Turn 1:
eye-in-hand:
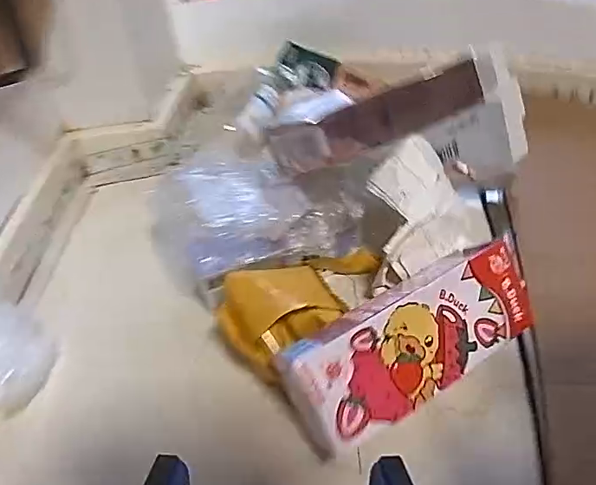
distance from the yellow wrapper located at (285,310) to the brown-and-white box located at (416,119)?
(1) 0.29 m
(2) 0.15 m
2

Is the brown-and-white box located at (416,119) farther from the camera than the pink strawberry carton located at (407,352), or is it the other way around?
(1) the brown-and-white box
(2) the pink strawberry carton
1

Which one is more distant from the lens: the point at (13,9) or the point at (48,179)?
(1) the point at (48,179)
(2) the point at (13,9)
1

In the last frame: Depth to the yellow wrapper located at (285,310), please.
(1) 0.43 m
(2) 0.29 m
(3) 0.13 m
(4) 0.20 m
2

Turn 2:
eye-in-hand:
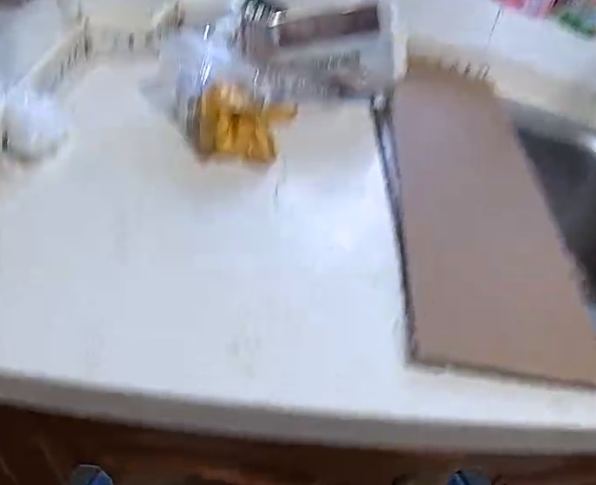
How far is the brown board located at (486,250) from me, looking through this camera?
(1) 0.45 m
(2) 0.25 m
1

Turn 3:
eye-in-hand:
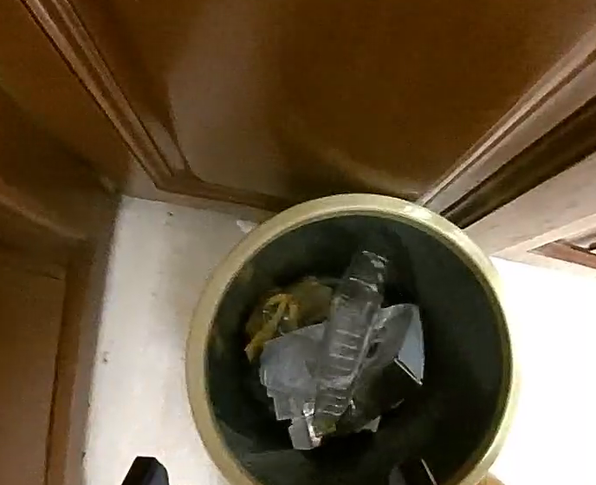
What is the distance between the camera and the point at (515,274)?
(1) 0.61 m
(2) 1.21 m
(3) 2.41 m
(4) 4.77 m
1

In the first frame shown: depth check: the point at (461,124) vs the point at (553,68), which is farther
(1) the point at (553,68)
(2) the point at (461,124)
1

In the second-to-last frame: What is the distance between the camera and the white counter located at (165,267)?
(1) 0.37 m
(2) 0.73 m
1

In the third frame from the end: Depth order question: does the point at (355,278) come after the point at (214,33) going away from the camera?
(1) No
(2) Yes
1

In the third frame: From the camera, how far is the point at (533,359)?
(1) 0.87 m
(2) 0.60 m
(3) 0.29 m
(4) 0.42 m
2

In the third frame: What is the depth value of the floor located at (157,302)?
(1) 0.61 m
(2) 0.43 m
1

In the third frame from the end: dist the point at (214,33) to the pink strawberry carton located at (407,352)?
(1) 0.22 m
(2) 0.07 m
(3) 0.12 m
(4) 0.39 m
4

